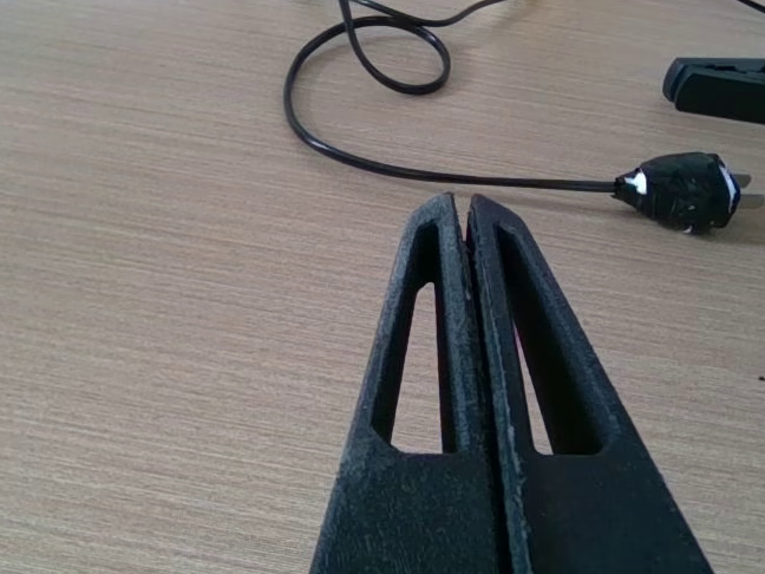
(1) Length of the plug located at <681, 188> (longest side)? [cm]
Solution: It's about 5.2 cm long.
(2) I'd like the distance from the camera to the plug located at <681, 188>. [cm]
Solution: Maybe 30.8 cm.
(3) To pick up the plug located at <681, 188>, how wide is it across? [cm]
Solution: I'd estimate 3.3 cm.
